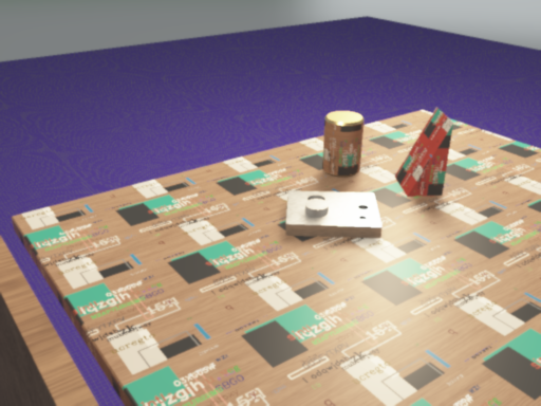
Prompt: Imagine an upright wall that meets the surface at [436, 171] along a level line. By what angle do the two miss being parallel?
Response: Roughly 0°

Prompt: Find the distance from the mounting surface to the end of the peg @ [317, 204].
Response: Roughly 0.6 inches

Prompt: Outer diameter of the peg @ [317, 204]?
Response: Roughly 1.5 inches

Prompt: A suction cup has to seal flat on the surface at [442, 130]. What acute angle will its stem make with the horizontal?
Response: Roughly 24°

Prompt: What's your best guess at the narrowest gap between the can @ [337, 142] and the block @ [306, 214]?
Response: Roughly 4.1 inches

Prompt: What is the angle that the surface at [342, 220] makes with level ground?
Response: Roughly 1°

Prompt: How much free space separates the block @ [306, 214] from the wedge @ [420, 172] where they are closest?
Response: Roughly 2.8 inches

